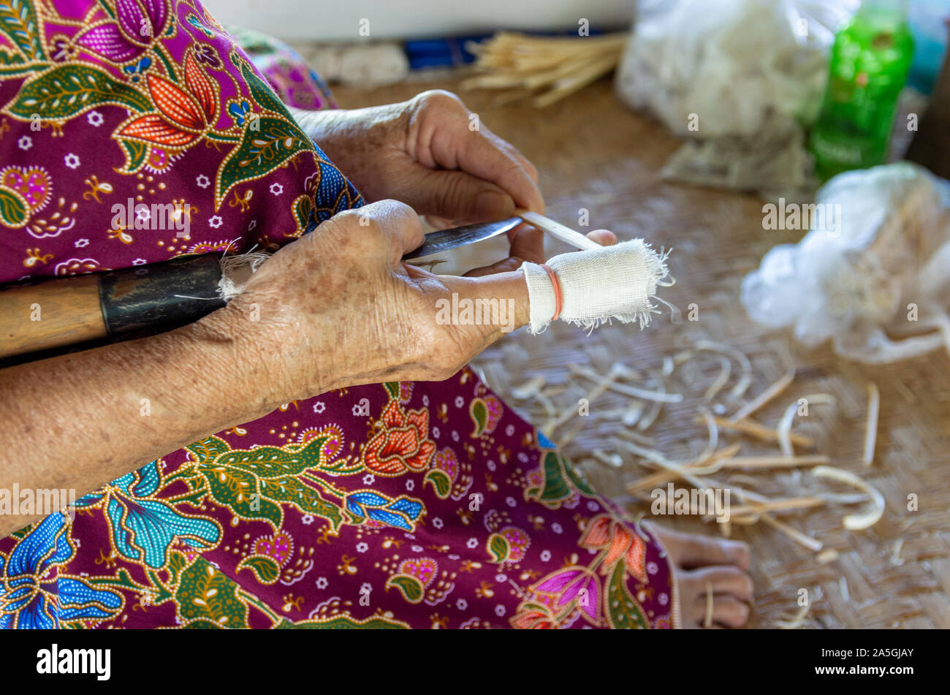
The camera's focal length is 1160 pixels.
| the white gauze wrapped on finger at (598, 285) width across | 33 mm |
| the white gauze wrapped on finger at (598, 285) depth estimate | 507 mm |
